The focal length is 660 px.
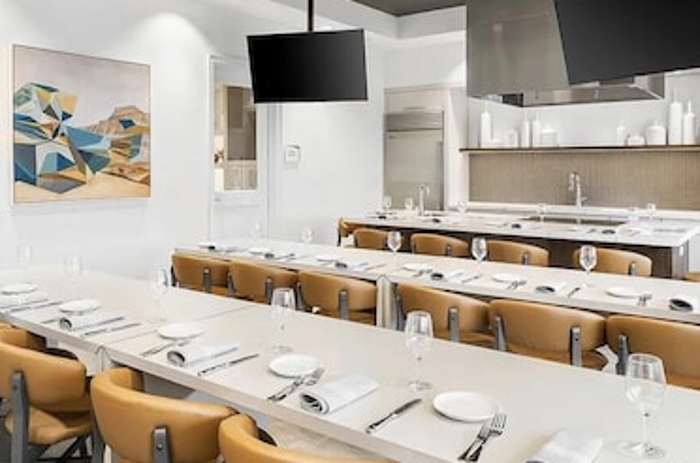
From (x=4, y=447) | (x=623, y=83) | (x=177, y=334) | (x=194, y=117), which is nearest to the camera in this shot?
(x=177, y=334)

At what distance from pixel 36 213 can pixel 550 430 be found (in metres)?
4.41

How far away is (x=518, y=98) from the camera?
19.1 feet

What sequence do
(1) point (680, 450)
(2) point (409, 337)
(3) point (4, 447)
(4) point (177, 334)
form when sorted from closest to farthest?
1. (1) point (680, 450)
2. (2) point (409, 337)
3. (4) point (177, 334)
4. (3) point (4, 447)

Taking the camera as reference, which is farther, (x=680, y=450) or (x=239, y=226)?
(x=239, y=226)

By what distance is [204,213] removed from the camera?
6.20 meters

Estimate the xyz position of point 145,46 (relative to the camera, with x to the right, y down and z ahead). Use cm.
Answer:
(-174, -158, 564)

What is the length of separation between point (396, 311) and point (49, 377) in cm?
202

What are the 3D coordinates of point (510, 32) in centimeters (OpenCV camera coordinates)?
(122, -151, 505)

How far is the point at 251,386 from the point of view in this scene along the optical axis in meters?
1.89

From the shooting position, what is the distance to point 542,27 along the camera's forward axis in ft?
16.0

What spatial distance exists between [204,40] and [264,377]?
15.9ft

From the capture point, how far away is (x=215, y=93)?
6.27 metres

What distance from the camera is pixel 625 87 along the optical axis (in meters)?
4.89

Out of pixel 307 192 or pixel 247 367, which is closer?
pixel 247 367

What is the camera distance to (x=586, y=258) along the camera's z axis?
3.56m

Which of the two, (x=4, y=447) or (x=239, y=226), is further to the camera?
(x=239, y=226)

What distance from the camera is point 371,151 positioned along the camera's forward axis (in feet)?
27.7

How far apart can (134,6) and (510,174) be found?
15.3 feet

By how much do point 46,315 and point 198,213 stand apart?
3.49 metres

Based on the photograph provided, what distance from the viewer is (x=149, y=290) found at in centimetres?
320

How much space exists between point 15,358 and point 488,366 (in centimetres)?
148

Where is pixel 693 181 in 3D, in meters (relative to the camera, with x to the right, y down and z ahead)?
(3.53, -0.51, 6.84)
